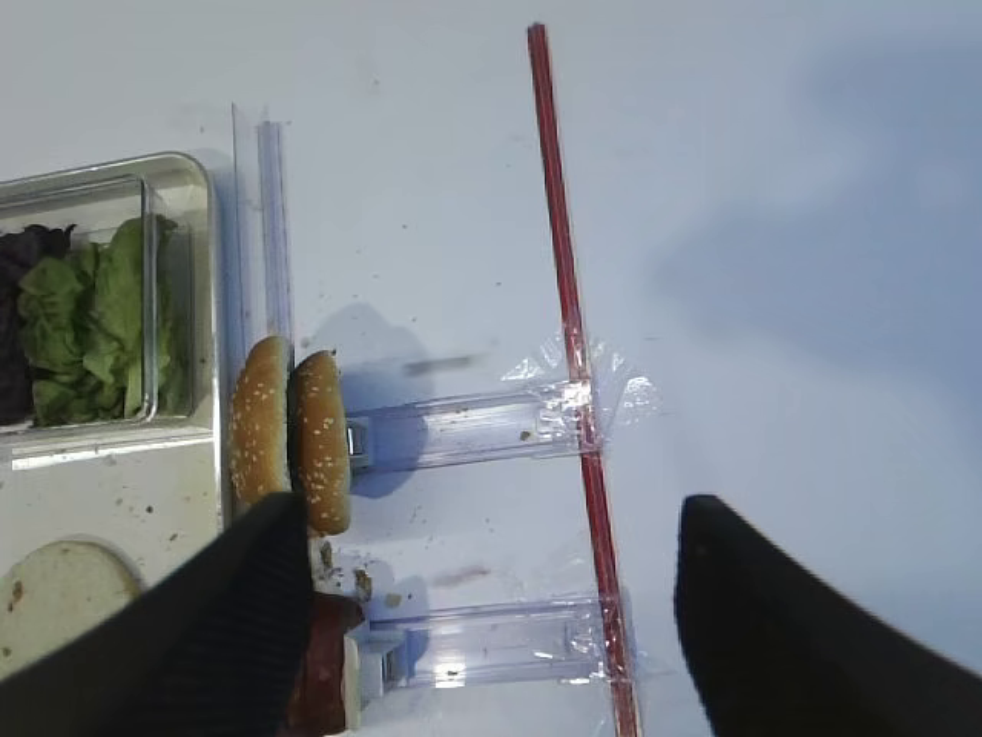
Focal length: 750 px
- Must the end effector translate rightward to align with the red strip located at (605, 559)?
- yes
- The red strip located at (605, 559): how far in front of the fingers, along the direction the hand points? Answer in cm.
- 21.1 cm
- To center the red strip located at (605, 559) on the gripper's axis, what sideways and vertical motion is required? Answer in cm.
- 5.7 cm right, 16.4 cm down
